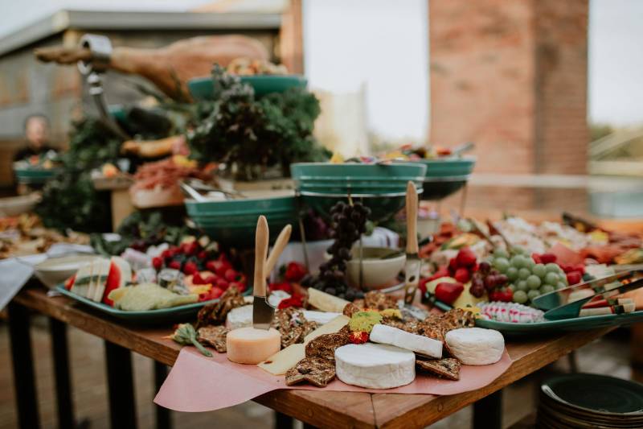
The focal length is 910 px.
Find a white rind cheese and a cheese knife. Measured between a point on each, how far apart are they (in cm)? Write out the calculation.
White rind cheese: at (374, 365), depth ≈ 131.3 cm
Cheese knife: at (411, 253), depth ≈ 159.6 cm
Offset in the image plane ≈ 17.0 cm
Depth offset = 159.6 - 131.3 = 28.3 cm
Straight-line distance = √(offset in the image plane² + depth offset²) = √(17.0² + 28.3²) = 33.0 cm
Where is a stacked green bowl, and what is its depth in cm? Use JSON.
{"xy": [356, 185], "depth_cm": 165.9}
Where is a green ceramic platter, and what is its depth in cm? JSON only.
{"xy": [142, 316], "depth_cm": 161.0}
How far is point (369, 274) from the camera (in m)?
1.710
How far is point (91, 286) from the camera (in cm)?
175.2
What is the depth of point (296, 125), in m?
1.957
